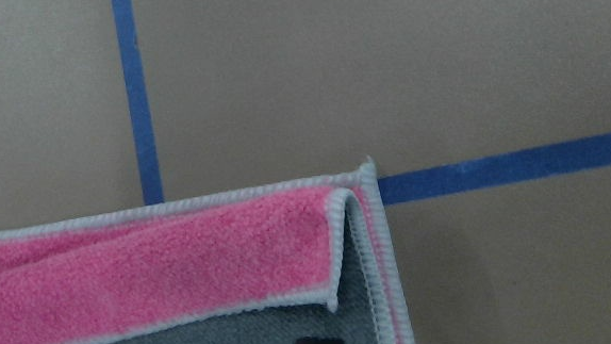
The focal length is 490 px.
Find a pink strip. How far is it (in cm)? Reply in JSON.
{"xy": [33, 294], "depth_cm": 21.7}
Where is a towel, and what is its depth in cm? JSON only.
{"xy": [276, 269], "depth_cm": 18.4}
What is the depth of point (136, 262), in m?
0.201
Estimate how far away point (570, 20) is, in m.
0.167
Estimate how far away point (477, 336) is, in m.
0.165
